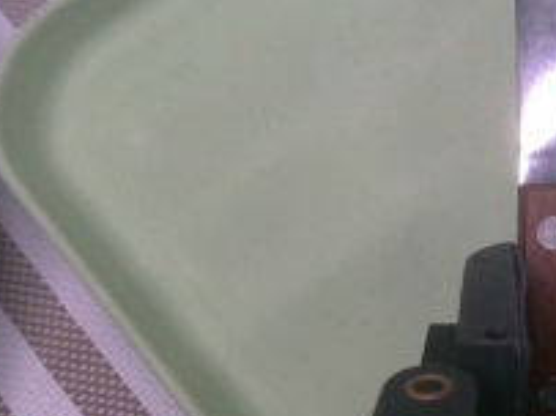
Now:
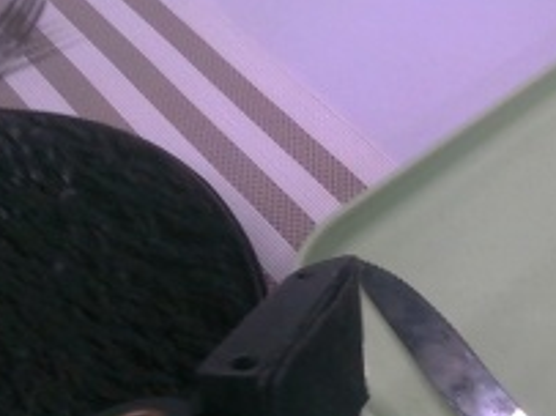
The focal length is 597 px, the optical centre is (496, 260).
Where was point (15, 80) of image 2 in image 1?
out of view
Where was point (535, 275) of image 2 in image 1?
[314, 79]
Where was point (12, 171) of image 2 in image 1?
out of view
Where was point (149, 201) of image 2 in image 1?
out of view
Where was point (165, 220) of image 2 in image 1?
out of view
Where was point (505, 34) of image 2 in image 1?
out of view
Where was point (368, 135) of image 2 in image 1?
out of view
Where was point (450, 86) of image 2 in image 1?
out of view
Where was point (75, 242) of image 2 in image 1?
out of view
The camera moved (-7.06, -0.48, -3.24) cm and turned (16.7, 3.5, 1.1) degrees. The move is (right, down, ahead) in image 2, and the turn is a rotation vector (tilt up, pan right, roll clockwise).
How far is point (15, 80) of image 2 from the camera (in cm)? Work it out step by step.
Match in image 1: out of view, so can't triangulate
Depth ≈ 22.8 cm
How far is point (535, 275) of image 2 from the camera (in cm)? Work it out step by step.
Match in image 1: (314, 79)
Lens distortion: small
With the camera's turn undone = (314, 79) rotated by (-16.7, -3.5, -1.1) degrees = (280, 260)
Shift in x = 280 - 535 = -255 px
Pixels from centre = 280 - 496 = -216 px
Depth = (focal length * move right - pixels from centre * move ahead) / shift = (597 * (-7.06) - (-216) * (-3.24)) / (-255) = (-4214.82 - 699.84) / (-255) = -4914.66 / (-255) = 19.3 cm
